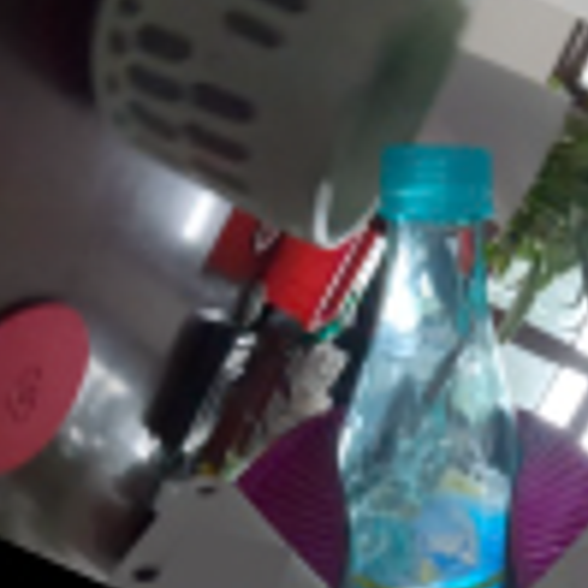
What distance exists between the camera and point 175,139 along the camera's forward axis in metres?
0.128

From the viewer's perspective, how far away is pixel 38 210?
0.523ft

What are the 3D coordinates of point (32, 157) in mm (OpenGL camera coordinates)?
(-85, 37, -144)

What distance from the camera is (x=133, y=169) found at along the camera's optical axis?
0.196 m

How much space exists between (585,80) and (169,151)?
135.14 inches

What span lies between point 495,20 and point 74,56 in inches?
137.84

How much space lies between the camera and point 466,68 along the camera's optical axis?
1.492 feet

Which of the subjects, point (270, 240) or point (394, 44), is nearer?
point (394, 44)

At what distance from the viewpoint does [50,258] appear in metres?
0.178

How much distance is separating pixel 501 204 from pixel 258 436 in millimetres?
340

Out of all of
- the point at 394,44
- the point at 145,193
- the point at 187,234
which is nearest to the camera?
the point at 394,44

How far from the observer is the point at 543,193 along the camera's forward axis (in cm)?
46.1

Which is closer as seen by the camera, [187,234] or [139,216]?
[139,216]

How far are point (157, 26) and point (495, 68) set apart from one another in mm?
441

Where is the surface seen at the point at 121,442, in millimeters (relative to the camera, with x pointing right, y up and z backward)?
(-119, -101, -324)

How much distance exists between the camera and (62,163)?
6.23 inches

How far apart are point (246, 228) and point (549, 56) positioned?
3294 millimetres

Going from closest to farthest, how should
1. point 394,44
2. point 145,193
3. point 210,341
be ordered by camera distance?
point 394,44 < point 145,193 < point 210,341

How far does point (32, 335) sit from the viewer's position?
0.185m

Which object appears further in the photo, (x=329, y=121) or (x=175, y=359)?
(x=175, y=359)

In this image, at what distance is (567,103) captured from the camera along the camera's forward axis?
42.6 centimetres

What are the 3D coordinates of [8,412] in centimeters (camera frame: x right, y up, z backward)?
(-12.3, -5.4, -18.8)

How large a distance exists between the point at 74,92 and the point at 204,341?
0.806ft
